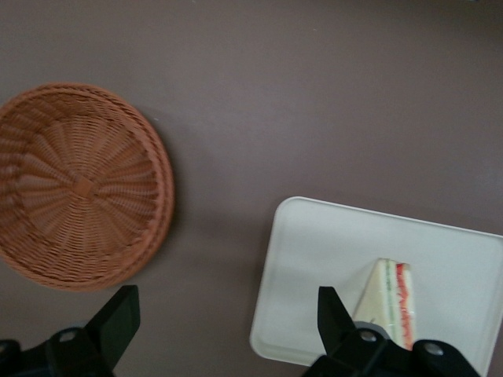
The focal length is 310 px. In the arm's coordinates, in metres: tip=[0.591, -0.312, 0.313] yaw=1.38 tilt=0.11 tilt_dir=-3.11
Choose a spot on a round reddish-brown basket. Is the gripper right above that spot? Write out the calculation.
Round reddish-brown basket: pixel (88, 188)
Where the gripper would land: (249, 214)
Gap right in the picture ≈ -0.246 m
Gap up in the picture ≈ 0.044 m
Picture right, in the arm's axes = (cos(yaw), sin(yaw)) = (cos(1.38), sin(1.38)) = (0.190, 0.982)
Picture up, in the arm's axes = (-sin(yaw), cos(yaw)) = (-0.982, 0.190)
Move = gap right × picture right + gap up × picture up = -0.246 × (0.190, 0.982) + 0.044 × (-0.982, 0.190) = (-0.090, -0.233) m
Target = tip + move = (0.591, -0.312) + (-0.090, -0.233) = (0.501, -0.545) m
Length of the move = √((-0.090)² + (-0.233)²) = 0.250 m
Lined up (within 0.02 m)? 0.250 ≥ 0.02, so no
